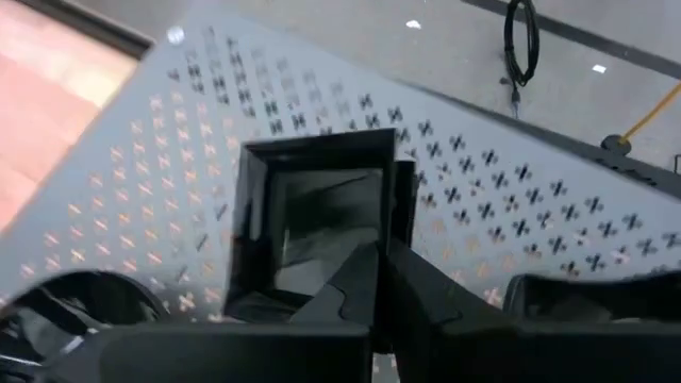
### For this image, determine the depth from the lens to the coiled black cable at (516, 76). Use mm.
1253

